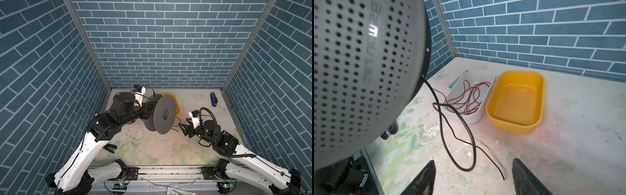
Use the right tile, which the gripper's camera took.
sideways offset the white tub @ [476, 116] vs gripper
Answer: right: 1.6 cm
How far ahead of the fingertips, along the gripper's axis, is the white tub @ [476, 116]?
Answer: roughly 25.2 cm
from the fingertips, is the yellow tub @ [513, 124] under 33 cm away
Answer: yes
